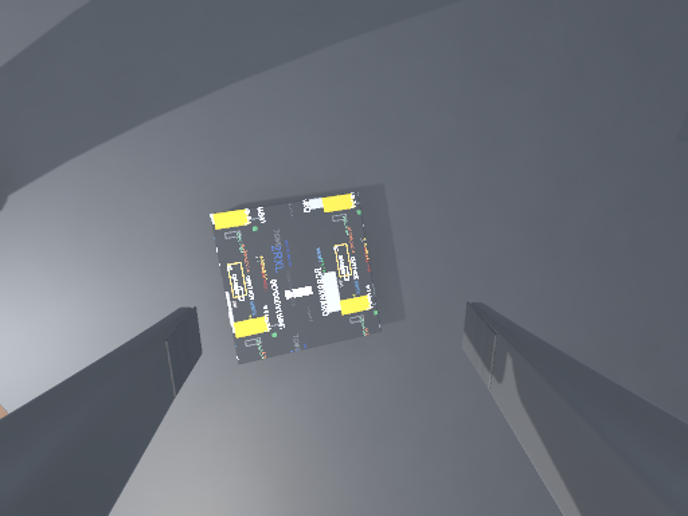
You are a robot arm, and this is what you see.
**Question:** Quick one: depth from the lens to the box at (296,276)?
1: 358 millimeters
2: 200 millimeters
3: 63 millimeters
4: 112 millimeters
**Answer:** 1

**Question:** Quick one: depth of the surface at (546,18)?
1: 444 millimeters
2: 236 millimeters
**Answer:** 1

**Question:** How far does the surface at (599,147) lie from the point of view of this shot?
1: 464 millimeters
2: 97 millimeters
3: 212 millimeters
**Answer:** 1

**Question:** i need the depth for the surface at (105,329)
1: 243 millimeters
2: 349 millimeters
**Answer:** 2

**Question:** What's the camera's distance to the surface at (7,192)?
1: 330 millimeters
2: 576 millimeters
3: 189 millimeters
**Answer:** 1

